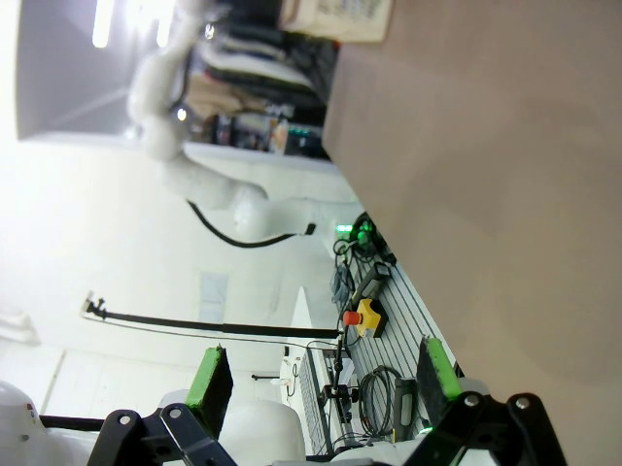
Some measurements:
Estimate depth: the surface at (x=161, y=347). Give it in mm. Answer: 2361 mm
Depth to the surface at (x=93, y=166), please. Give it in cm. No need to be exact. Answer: 164 cm
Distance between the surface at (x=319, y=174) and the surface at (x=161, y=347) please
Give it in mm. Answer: 1672 mm
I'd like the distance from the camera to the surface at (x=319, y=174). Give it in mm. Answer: 2078 mm
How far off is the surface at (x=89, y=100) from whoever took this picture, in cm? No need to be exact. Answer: 185 cm
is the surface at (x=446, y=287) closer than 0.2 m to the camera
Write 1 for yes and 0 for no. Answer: 0
